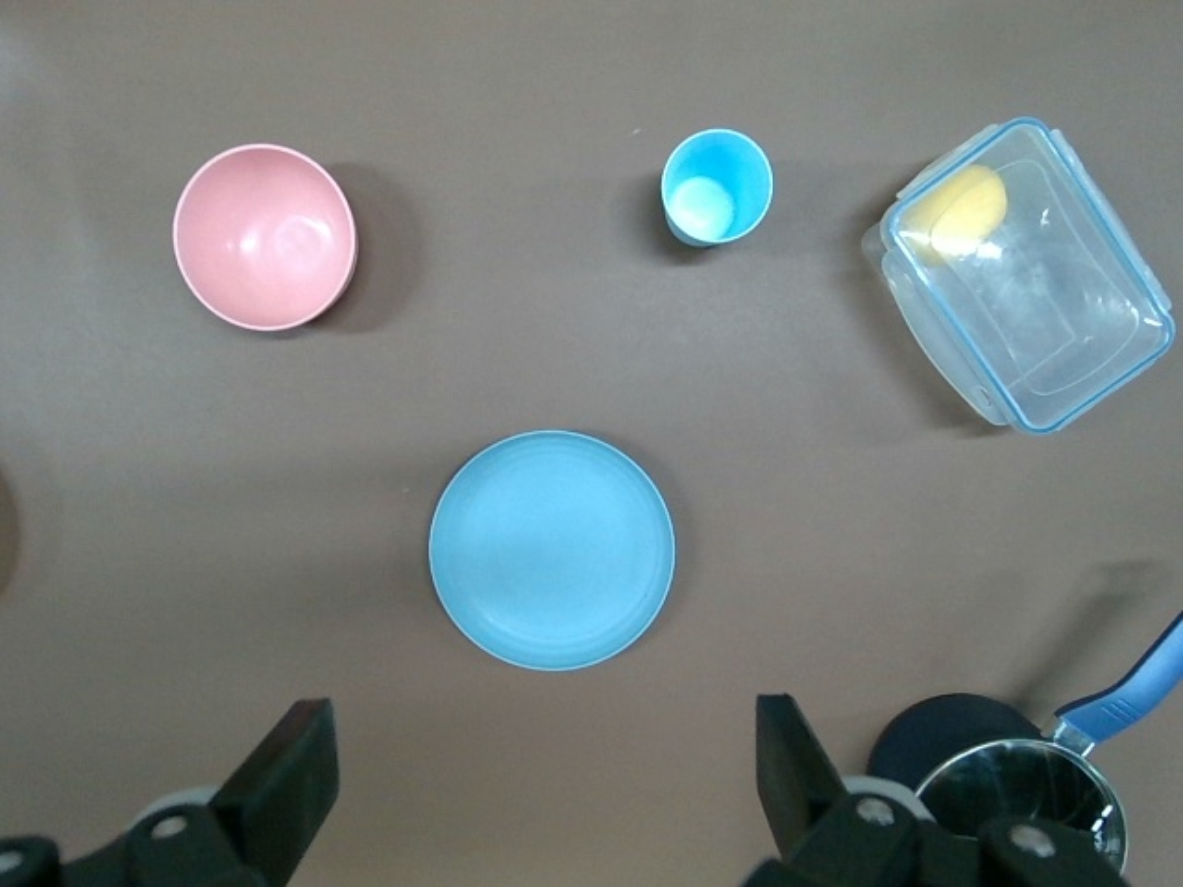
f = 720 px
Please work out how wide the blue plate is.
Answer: 20.2 cm
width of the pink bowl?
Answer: 13.2 cm
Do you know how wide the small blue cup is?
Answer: 8.1 cm
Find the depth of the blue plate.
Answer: 60.0 cm
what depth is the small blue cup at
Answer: 56.0 cm
